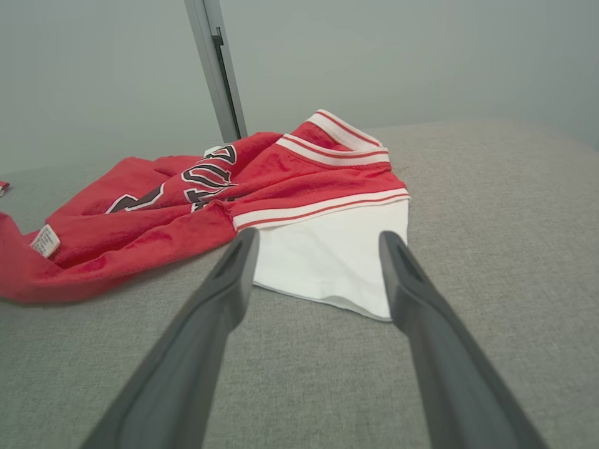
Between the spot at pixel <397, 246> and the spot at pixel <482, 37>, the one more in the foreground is the spot at pixel <397, 246>.
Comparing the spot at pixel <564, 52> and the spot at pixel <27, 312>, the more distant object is the spot at pixel <564, 52>.
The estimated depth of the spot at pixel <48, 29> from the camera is 64.5 centimeters.
